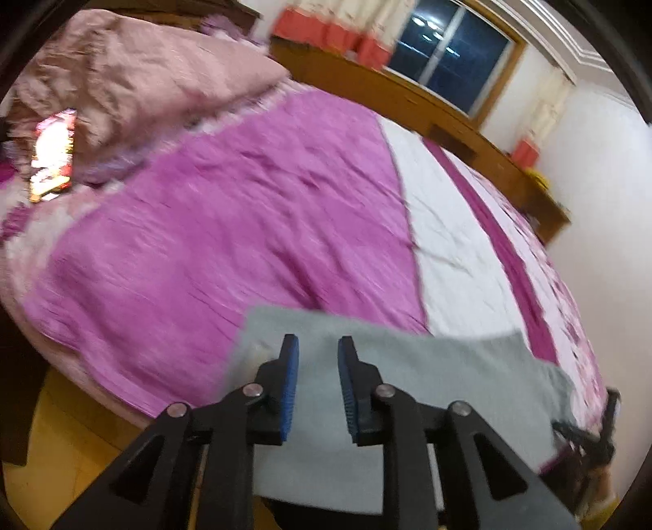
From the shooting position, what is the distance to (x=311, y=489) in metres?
0.12

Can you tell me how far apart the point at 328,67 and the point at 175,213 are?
7.457 feet

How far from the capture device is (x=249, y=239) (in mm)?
240

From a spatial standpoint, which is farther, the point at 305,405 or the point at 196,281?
the point at 196,281

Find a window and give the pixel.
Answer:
(452, 53)

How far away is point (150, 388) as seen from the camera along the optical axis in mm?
129

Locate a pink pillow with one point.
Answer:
(135, 78)

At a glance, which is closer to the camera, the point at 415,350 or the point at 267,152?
the point at 415,350

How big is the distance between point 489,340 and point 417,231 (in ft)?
0.72

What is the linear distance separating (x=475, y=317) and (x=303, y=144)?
1.475 ft

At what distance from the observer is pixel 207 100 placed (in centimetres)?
34.1

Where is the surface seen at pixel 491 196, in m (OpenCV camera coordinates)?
(0.895, -0.412, 0.986)

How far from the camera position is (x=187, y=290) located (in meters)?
0.17

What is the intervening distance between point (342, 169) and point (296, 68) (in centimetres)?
205.4

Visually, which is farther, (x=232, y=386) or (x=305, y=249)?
(x=305, y=249)

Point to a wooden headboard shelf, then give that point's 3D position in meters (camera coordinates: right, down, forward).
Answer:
(448, 122), at (1.264, -1.467, 1.776)

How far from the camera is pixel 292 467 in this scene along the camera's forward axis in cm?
12.4

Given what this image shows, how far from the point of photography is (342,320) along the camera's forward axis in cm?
19.8

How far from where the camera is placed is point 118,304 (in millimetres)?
136

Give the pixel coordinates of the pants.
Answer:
(408, 387)

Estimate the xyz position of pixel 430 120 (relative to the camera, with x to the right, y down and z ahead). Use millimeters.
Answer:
(1079, -1472, 1803)
